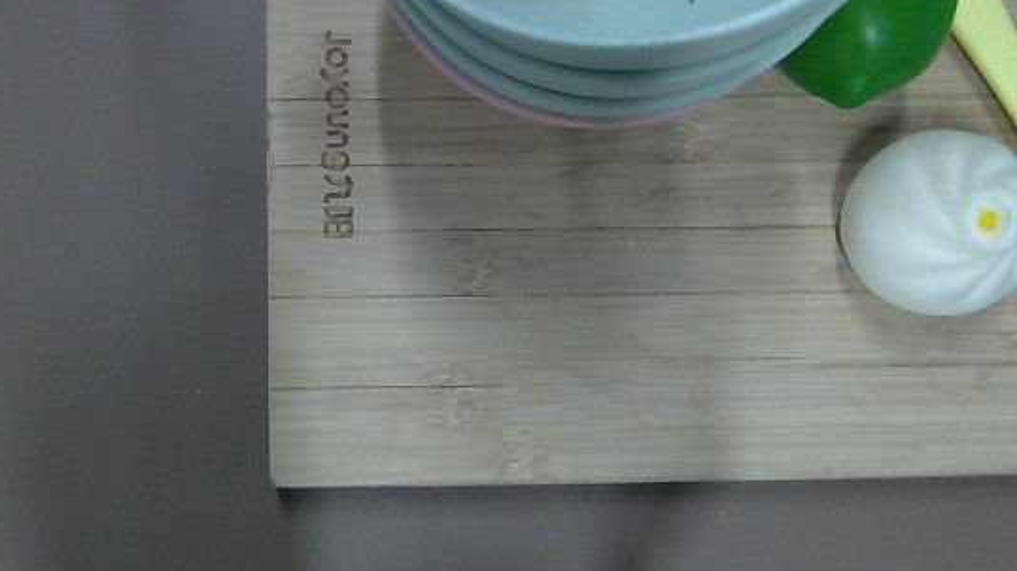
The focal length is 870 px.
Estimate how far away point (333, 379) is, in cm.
29.6
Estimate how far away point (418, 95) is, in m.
0.298
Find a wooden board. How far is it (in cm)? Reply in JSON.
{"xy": [549, 305], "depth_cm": 29.7}
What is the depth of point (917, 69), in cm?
26.4
